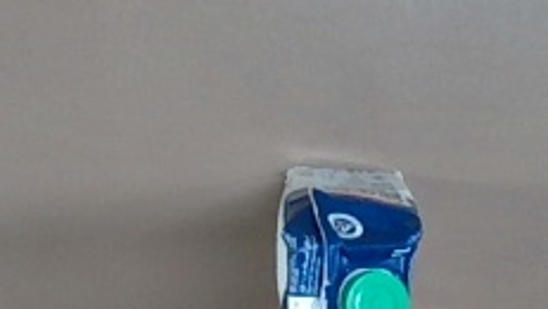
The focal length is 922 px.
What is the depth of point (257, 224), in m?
0.615
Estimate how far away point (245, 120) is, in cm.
60.0
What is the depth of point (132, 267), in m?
0.624
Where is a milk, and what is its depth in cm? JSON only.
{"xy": [347, 303], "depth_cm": 41.8}
